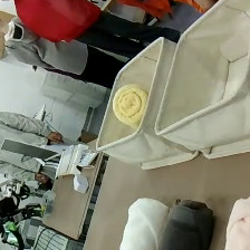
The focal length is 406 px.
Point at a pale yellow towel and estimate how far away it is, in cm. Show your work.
Location: (129, 104)
Opposite edges: (124, 123), (133, 84)
Span in pixels = √((133 − 124)² + (123 − 84)²) = 40 px
True span ≈ 8.0 cm
Depth = focal length × true span / span in pixels = 406 × 8.0 / 40 = 81.2 cm
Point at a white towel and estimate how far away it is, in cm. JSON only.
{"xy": [133, 248], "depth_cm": 78.1}
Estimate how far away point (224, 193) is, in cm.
66.4
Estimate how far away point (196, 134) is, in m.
0.635
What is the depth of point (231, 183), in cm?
65.1
